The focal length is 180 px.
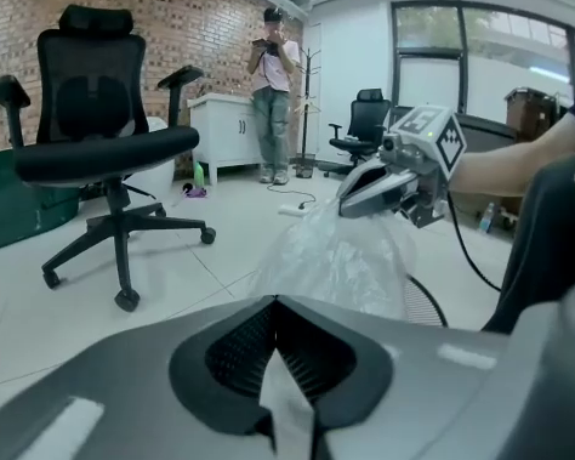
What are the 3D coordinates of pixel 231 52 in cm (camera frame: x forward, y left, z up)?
(147.6, 62.6, 201.3)

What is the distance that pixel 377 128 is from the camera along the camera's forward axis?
161.1cm

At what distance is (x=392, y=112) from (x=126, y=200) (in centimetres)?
298.5

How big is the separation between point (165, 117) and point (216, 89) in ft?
2.163

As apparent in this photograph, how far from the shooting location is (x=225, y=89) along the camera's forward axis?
5.409ft

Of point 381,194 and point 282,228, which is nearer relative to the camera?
point 381,194

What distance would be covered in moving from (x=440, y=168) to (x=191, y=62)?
2.233 meters

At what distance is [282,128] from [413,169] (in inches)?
61.91

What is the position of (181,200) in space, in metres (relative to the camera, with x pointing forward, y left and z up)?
(1.167, 0.750, 0.196)

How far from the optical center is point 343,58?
6.177ft

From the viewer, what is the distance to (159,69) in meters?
1.083

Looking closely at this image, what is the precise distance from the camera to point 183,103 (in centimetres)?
141.0

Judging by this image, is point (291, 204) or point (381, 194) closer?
point (381, 194)

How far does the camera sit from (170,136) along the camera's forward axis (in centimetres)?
40.5

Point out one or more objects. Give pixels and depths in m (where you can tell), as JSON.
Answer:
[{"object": "trash bag", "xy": [336, 259]}, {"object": "person", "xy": [274, 84], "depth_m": 1.325}]

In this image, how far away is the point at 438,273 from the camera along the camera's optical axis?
2.084 ft

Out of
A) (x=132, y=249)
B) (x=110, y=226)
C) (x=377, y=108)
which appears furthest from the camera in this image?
(x=377, y=108)

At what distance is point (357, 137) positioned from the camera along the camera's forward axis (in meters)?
1.960
